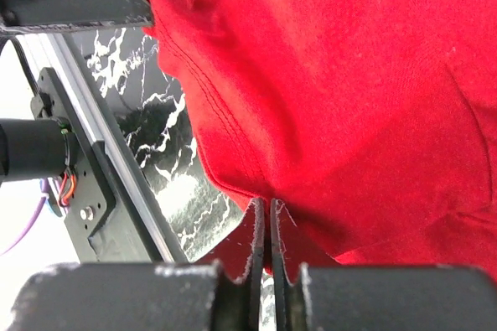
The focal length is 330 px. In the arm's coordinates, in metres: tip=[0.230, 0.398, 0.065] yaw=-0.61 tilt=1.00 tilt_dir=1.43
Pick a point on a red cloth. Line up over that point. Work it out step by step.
Red cloth: at (360, 91)
Where the gripper would land: (272, 206)
Error right in the picture ≈ 0.032 m
Error up in the picture ≈ 0.054 m
Picture right, in the arm's axes = (cos(yaw), sin(yaw)) = (cos(-0.61), sin(-0.61)) = (0.820, -0.573)
Picture up, in the arm's axes = (-sin(yaw), cos(yaw)) = (0.573, 0.820)
Move = error right · picture right + error up · picture up = 0.032 · (0.820, -0.573) + 0.054 · (0.573, 0.820) = (0.057, 0.026) m
Goal = tip + move = (0.230, 0.398) + (0.057, 0.026) = (0.287, 0.424) m
Length of the move = √(0.057² + 0.026²) = 0.063 m
Already lined up (within 0.02 m)? 0.063 ≥ 0.02, so no
